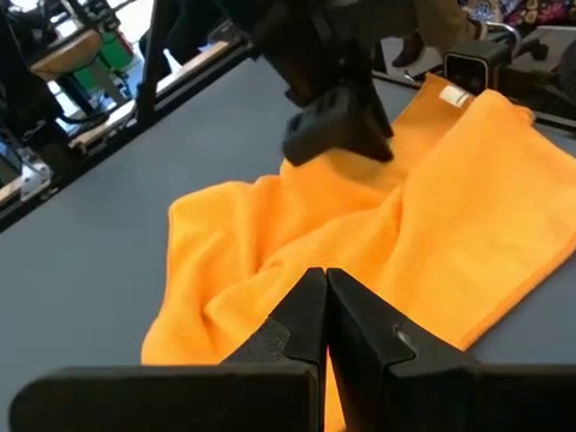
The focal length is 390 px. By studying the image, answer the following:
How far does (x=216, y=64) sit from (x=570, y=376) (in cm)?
72.2

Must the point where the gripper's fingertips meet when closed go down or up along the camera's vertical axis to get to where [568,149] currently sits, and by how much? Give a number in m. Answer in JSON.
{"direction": "up", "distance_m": 0.069}

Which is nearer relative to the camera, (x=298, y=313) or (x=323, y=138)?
(x=298, y=313)

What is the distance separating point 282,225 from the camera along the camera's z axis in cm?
32.8

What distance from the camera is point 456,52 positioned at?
321 millimetres

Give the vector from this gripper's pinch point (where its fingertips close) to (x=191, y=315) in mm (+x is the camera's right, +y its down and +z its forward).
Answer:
(-80, 52, 173)

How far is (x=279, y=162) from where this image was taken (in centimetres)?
41.8

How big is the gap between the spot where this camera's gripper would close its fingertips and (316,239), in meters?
0.178

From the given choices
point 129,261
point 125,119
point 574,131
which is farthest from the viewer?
point 125,119

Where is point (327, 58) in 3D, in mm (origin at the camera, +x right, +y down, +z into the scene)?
(27, -108, 267)

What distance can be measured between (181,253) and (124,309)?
0.242 feet

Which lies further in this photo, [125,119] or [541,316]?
[125,119]

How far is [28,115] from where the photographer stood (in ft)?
1.716

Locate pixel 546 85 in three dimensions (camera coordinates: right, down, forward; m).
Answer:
(0.199, -0.100, 0.298)

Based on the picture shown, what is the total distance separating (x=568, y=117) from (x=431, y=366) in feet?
1.047

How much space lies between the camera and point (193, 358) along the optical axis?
0.853 ft

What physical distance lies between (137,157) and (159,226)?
192 mm

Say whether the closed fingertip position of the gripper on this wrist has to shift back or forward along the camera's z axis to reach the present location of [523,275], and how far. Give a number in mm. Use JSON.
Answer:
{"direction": "forward", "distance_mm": 115}

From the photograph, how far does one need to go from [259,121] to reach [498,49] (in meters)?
0.283

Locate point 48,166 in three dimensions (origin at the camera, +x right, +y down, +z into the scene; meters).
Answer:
(-0.361, -0.075, 0.582)

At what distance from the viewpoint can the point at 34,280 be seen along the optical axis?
17.43 inches

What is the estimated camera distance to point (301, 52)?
265 mm

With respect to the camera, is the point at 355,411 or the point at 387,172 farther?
the point at 387,172

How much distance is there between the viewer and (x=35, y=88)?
521 millimetres

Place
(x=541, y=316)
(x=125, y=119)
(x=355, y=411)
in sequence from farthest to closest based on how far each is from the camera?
1. (x=125, y=119)
2. (x=541, y=316)
3. (x=355, y=411)

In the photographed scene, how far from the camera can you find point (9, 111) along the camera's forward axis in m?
0.504

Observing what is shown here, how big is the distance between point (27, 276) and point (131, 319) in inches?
8.21
